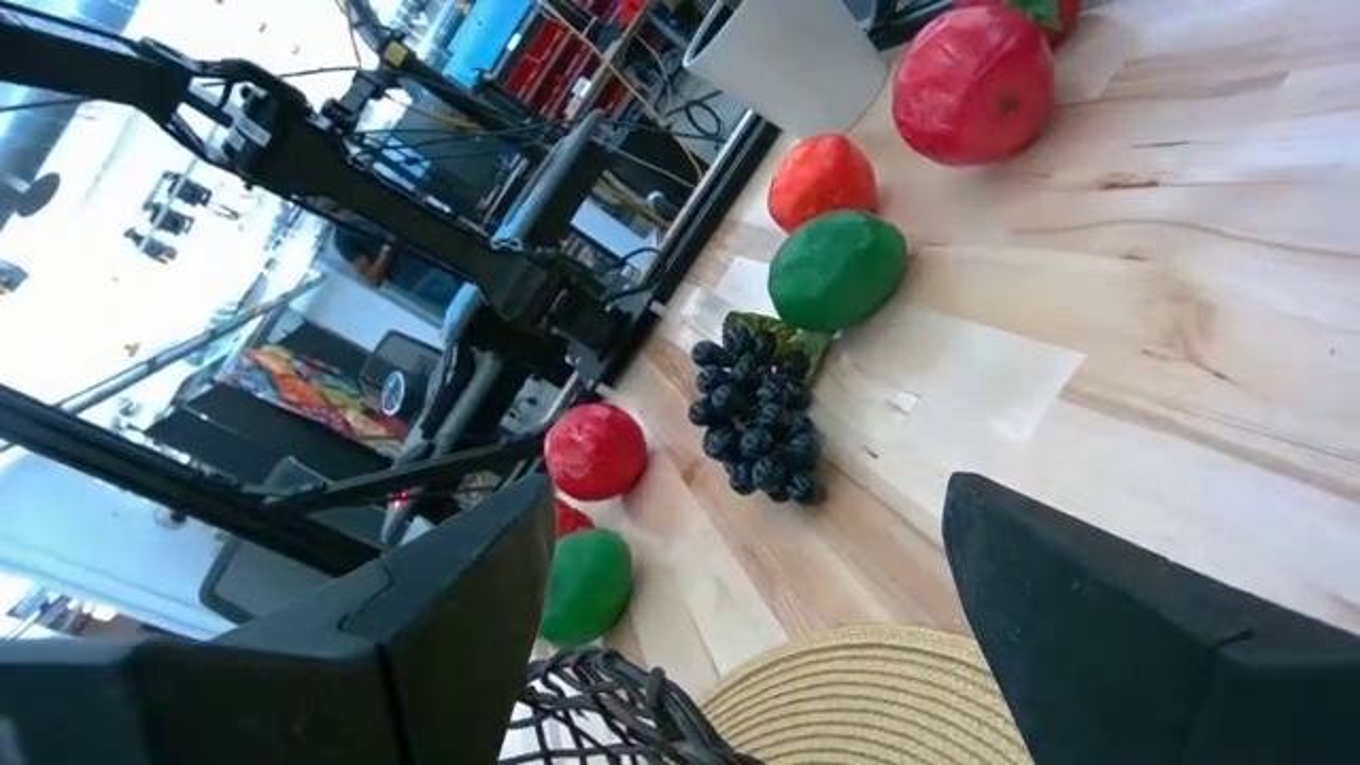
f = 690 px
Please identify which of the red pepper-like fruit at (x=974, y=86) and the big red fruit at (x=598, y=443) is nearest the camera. The red pepper-like fruit.
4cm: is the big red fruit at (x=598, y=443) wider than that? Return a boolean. True
